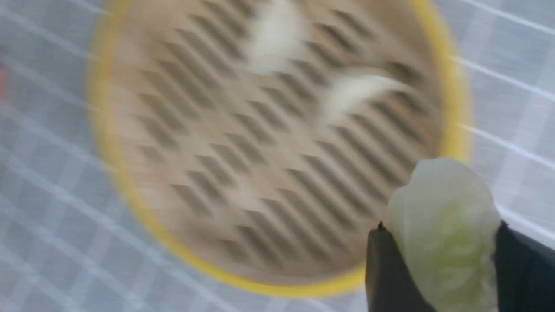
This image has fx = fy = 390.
(1) Taking the pale dumpling at <442, 233> as the closer one, how much farther is the spot at <119, 234>, in cm?
Solution: 21.5 cm more distance.
